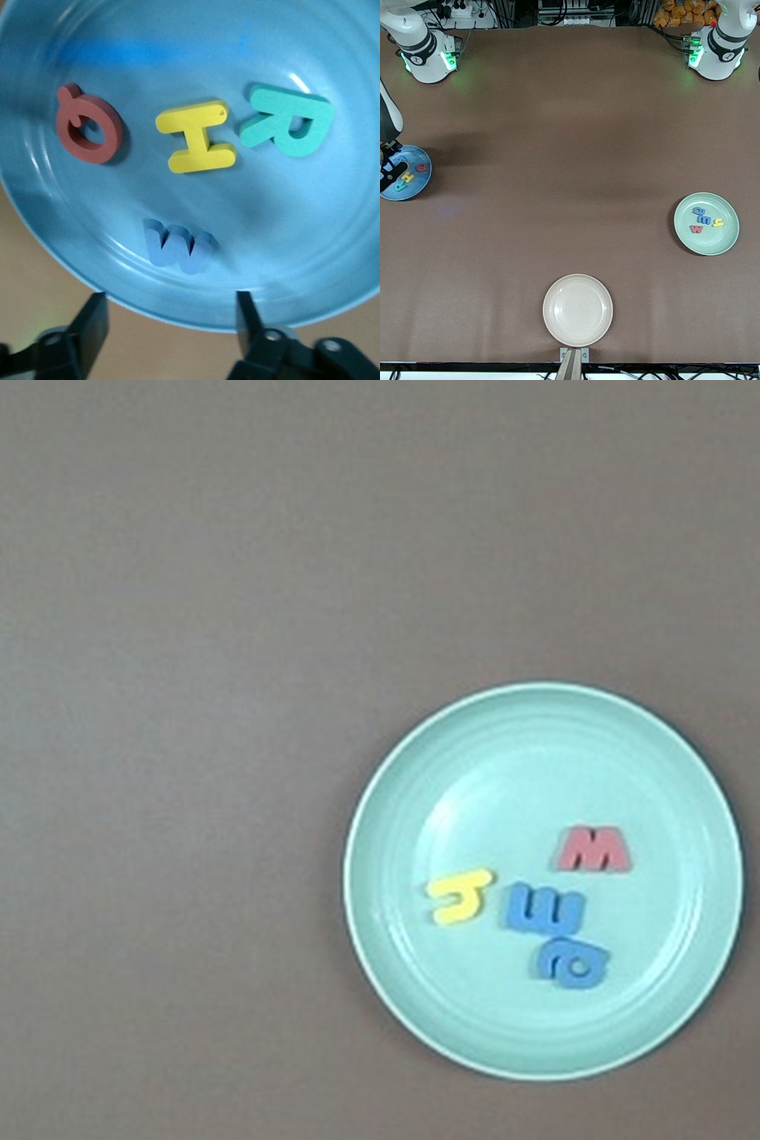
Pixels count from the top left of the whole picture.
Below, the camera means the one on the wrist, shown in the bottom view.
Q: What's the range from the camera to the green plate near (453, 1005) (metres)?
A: It's roughly 0.608 metres from the lens.
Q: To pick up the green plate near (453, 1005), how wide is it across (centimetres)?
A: Maybe 20.1 centimetres.
